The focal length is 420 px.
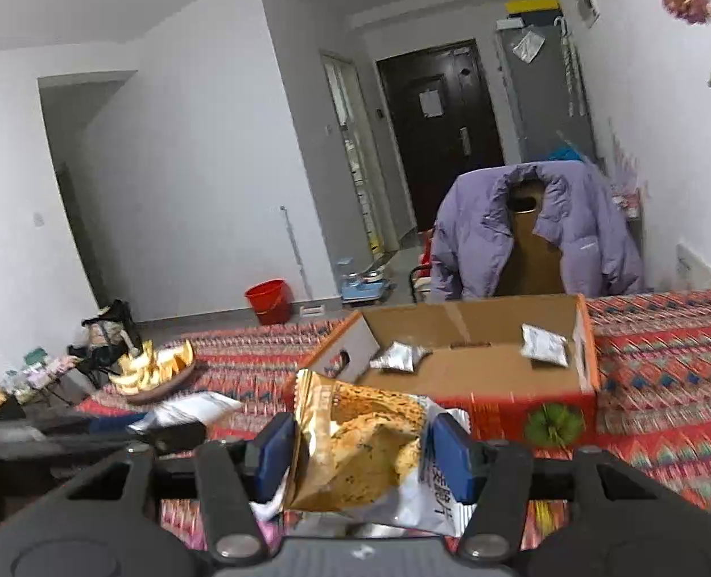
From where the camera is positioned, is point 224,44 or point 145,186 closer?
point 224,44

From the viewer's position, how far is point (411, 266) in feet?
12.31

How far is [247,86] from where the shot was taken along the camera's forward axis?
108.50 inches

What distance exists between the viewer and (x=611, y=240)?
3.463 feet

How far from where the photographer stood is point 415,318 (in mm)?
612

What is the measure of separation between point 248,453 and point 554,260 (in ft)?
4.05

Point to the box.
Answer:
[476, 405]

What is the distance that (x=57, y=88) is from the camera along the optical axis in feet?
9.25

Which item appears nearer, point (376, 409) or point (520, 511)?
point (520, 511)

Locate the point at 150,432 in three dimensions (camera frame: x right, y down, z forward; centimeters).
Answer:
(-10.9, 7.4, 19.6)

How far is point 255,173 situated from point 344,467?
3109 mm

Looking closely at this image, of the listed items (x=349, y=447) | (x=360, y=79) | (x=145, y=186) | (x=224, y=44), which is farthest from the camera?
(x=360, y=79)

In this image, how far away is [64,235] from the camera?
2.43 metres

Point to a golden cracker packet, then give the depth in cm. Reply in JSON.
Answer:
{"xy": [364, 444], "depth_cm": 12.2}

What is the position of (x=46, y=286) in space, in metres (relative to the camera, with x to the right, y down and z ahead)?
(-2.067, -0.061, 2.283)

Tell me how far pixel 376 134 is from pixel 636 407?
434.0cm

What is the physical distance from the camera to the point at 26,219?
7.059 feet

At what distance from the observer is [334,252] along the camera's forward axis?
10.362 ft

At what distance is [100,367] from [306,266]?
164.1cm
